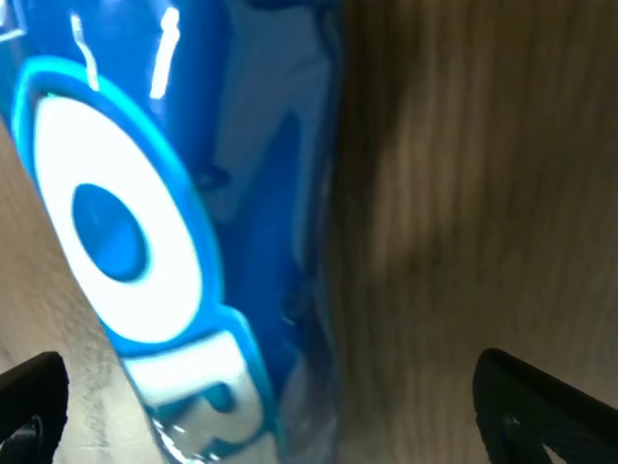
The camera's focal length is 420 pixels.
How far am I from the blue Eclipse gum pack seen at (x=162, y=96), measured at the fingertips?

2.9 in

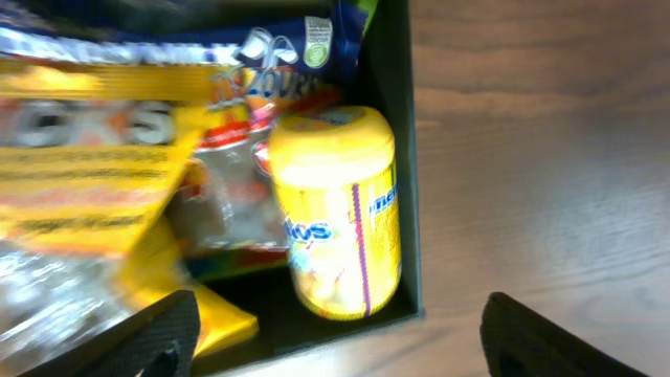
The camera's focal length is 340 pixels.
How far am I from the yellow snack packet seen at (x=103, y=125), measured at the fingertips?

4.1 in

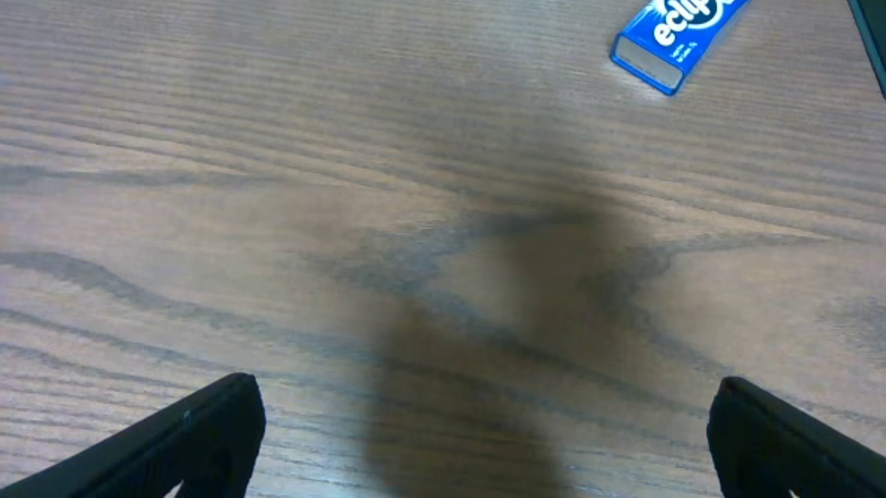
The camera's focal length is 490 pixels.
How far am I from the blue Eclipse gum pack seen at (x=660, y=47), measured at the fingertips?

7.7 in

